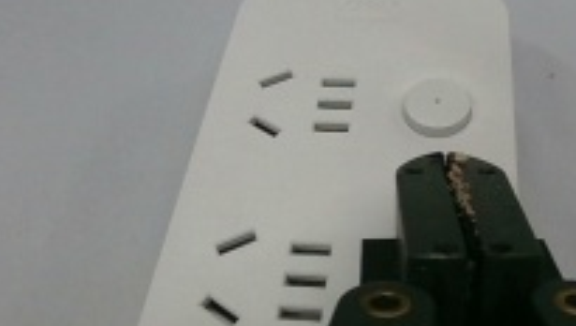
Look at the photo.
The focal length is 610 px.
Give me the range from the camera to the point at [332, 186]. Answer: Approximately 4.6 inches.
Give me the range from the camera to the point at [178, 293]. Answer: Approximately 4.3 inches.
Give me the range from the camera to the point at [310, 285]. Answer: Approximately 4.3 inches.
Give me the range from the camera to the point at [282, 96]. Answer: Approximately 5.3 inches.
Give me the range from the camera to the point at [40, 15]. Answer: Approximately 8.4 inches.
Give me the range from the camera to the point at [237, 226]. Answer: Approximately 4.6 inches.
